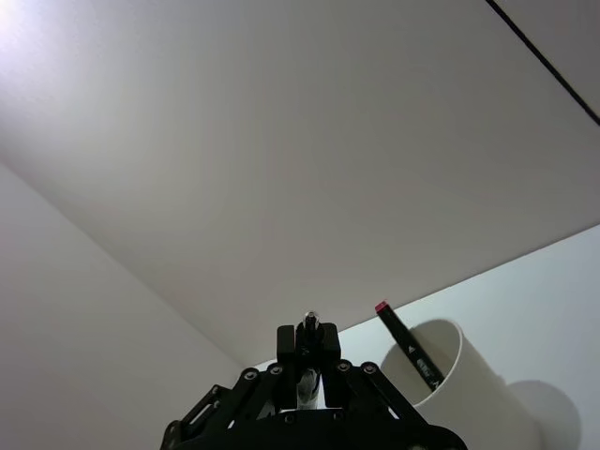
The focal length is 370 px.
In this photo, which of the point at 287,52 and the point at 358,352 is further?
the point at 358,352

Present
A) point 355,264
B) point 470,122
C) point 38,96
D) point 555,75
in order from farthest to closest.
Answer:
point 38,96
point 355,264
point 470,122
point 555,75

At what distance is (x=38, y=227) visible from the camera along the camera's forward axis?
866mm

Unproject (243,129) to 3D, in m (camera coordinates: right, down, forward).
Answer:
(-0.082, -0.142, 0.550)

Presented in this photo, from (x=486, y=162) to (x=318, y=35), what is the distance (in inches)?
9.50

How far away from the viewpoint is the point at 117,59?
1.857 feet

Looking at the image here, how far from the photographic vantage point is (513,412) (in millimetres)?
271

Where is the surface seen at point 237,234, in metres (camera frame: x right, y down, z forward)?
(-0.117, 0.018, 0.712)

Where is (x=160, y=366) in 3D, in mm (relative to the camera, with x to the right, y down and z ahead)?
(-325, 333, 867)

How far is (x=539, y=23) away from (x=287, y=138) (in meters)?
0.310

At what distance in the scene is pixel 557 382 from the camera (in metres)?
0.319

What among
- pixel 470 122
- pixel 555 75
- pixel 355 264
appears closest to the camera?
pixel 555 75

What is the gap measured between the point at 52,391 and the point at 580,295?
895 mm

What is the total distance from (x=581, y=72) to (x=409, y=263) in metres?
0.322

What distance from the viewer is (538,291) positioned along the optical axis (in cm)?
40.7

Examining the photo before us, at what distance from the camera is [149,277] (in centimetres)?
97.0

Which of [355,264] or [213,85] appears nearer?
[213,85]

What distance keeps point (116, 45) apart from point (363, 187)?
42.6 centimetres

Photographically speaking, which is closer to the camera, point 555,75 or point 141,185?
point 555,75

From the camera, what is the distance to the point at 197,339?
945 millimetres

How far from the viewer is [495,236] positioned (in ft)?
1.562

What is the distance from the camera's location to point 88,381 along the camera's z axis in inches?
30.52

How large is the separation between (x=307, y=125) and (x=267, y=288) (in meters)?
0.402
